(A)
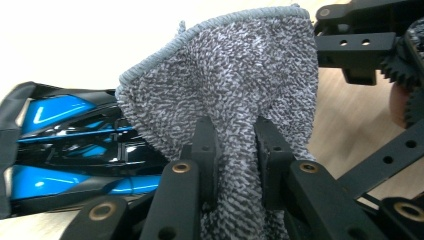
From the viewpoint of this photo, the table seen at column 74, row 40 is 168 mm away.
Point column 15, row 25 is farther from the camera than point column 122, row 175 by 58 mm.
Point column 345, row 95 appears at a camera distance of 176 mm.
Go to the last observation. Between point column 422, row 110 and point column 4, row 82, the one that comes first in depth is point column 422, row 110.
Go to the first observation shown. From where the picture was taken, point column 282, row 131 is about 97 mm away.
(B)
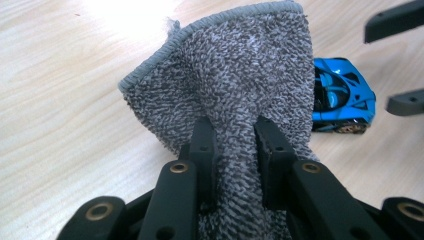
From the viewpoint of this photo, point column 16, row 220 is 146 mm away.
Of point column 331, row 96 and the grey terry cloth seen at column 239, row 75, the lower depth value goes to the grey terry cloth seen at column 239, row 75.
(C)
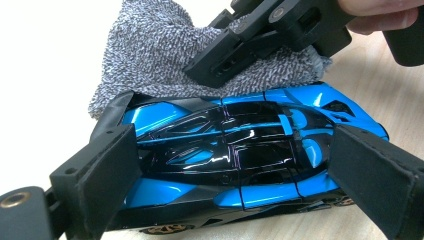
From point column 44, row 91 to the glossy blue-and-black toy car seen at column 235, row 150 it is 155 mm.
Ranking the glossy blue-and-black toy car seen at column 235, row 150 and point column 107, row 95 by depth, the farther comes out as point column 107, row 95.
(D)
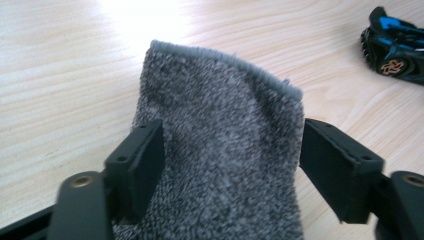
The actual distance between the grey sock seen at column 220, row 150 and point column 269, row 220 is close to 31 mm.
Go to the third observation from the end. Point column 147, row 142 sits 176 mm from the camera.
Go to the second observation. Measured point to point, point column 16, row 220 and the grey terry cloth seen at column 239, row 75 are 176 mm apart.
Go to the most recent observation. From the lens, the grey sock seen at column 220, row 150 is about 86 mm away.
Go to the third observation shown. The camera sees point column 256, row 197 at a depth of 95 mm.
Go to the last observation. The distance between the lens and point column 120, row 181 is 65 mm.
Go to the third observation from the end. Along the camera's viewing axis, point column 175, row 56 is 93 mm out.
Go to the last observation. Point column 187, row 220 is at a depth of 78 mm.
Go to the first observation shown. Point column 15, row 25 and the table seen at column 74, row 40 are 46 mm apart.
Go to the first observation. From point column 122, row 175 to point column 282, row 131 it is 81 mm.
